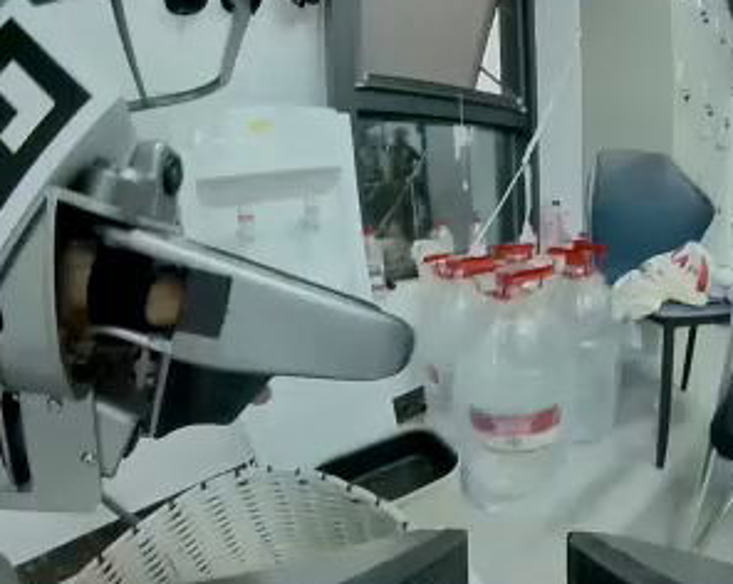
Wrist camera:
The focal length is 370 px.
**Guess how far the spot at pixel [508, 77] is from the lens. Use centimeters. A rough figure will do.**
Roughly 156 cm

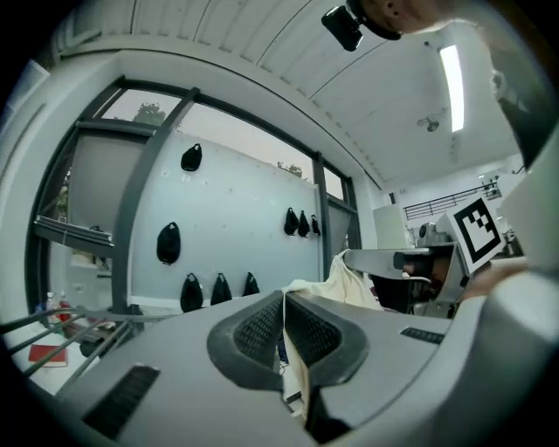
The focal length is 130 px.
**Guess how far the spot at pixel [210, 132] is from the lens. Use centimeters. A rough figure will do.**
Roughly 95 cm

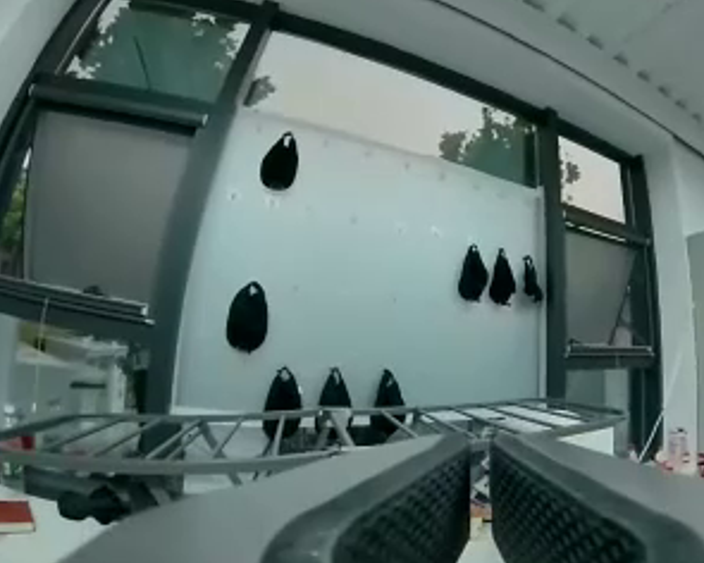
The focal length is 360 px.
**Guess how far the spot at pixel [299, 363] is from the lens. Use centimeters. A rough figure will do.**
Roughly 143 cm

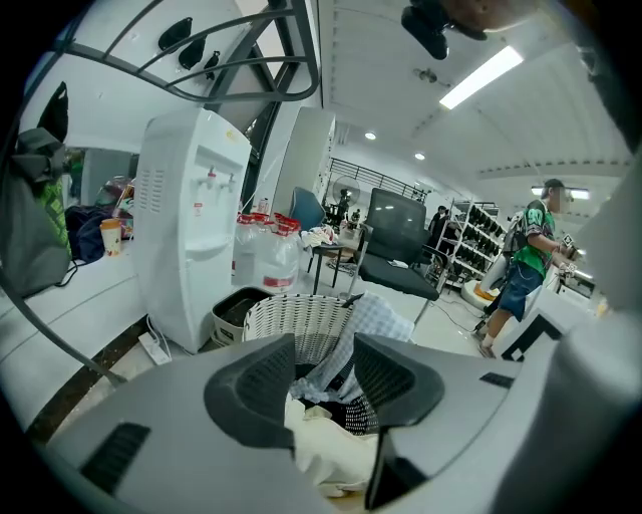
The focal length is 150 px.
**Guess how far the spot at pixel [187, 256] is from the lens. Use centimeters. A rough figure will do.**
Roughly 34 cm

